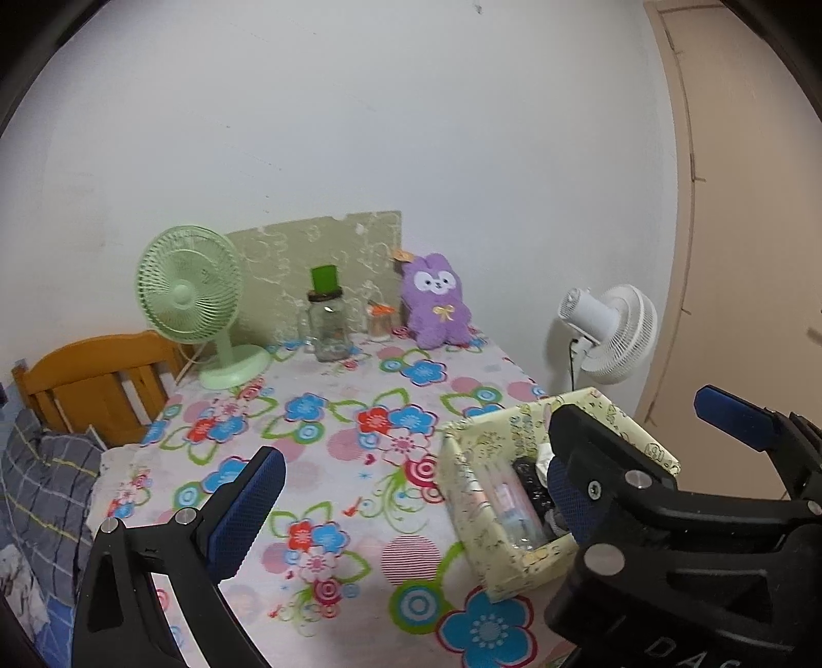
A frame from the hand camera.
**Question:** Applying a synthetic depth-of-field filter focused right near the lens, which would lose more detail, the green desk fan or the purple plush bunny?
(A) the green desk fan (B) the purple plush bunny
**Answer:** (B) the purple plush bunny

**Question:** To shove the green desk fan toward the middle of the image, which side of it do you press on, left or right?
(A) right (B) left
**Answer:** (B) left

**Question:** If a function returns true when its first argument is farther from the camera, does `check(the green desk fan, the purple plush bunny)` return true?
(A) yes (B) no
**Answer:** (B) no

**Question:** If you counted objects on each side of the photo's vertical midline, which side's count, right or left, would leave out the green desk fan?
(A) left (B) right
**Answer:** (B) right

